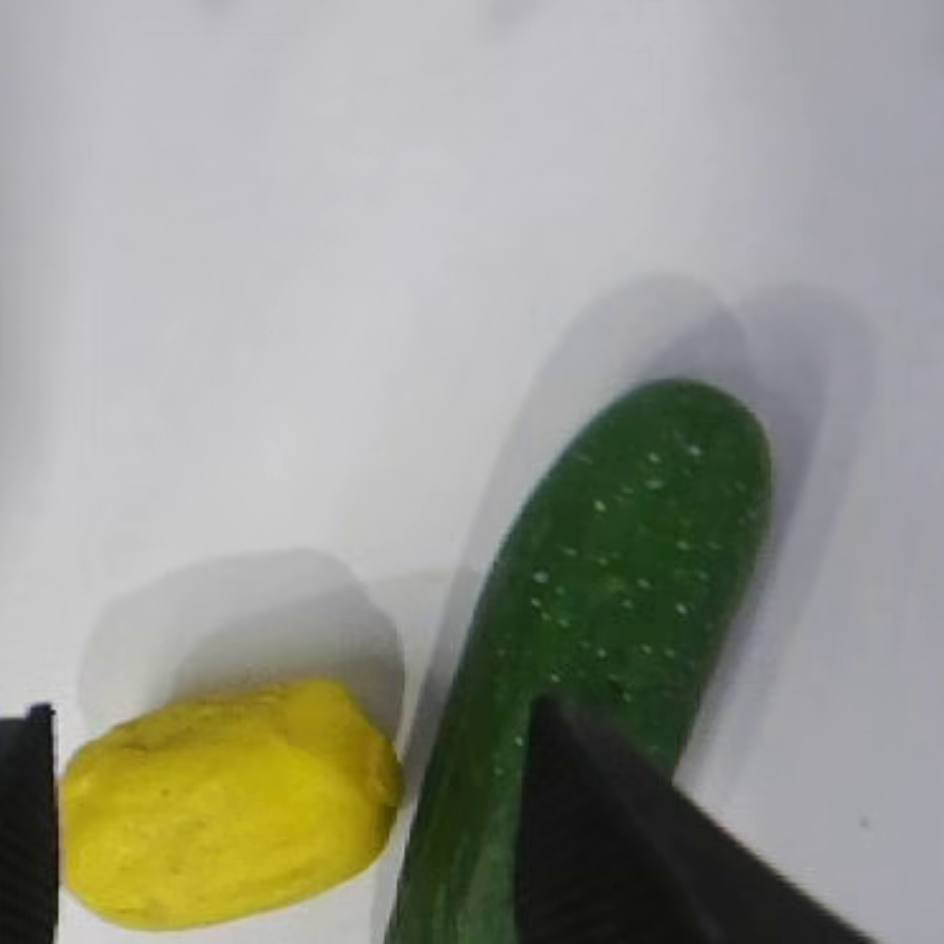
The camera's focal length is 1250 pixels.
Taking the cucumber as the fixed target, in which direction, right or left, must the lemon travel within the frame?
Right.
Vertical direction only, in the image: which way is the lemon from the cucumber, up or down?
Down.
Does a forward translation of 7 in leave the gripper's fingertips short of the point level with the cucumber? Write 1 for yes and 0 for no.
0
